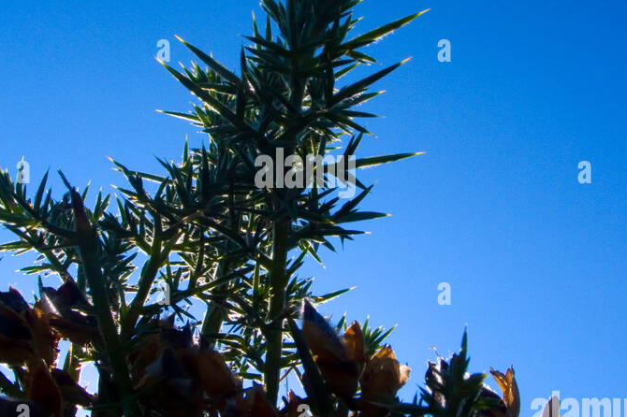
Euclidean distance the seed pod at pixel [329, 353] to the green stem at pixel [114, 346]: 3.5 cm
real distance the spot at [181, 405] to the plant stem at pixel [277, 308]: 2.5 cm
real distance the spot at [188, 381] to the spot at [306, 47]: 6.2 cm
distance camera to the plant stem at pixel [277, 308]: 14.9 cm
